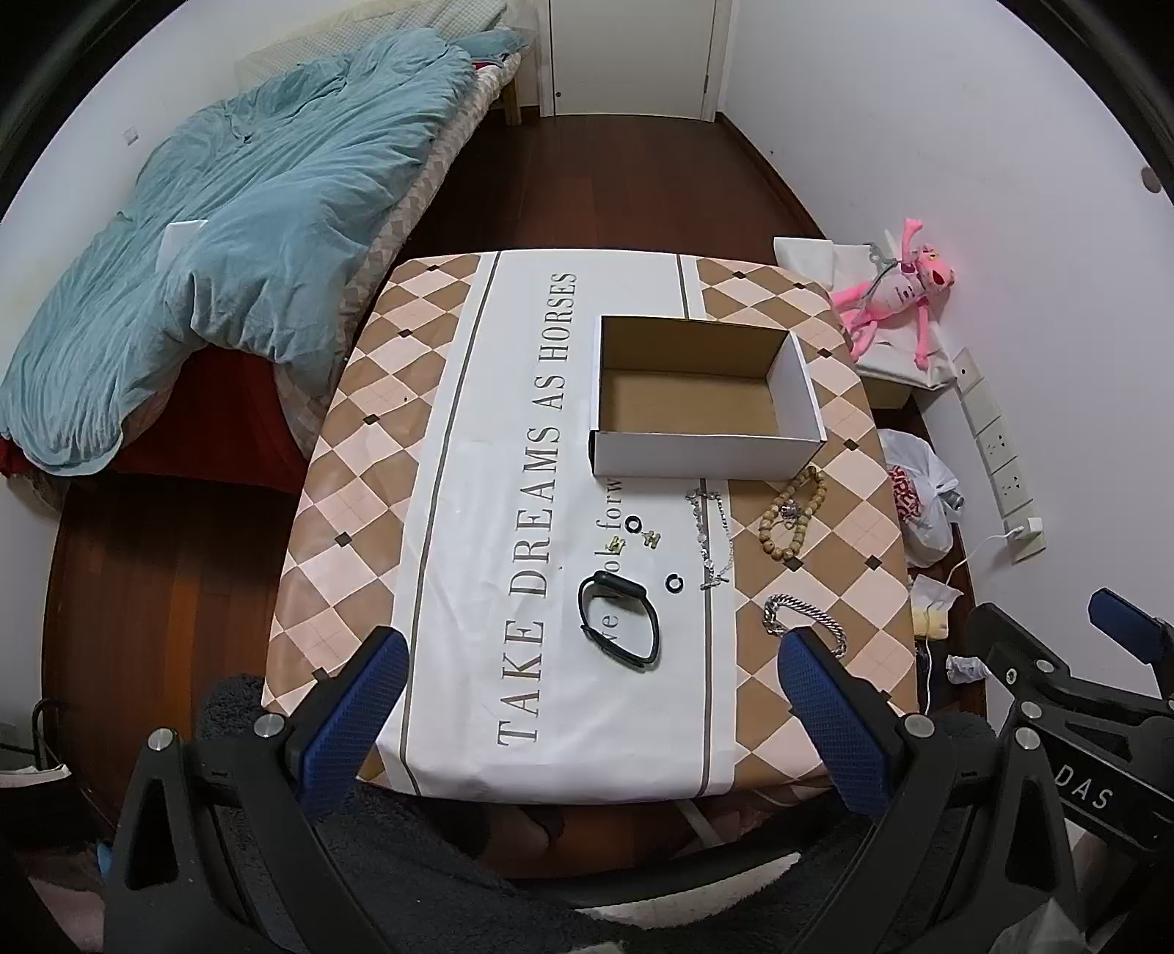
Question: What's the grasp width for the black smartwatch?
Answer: 67 mm.

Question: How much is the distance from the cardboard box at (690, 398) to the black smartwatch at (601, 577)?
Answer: 193 mm.

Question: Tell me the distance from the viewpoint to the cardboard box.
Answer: 406 mm.

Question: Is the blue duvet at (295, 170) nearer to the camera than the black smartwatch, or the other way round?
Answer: The black smartwatch.

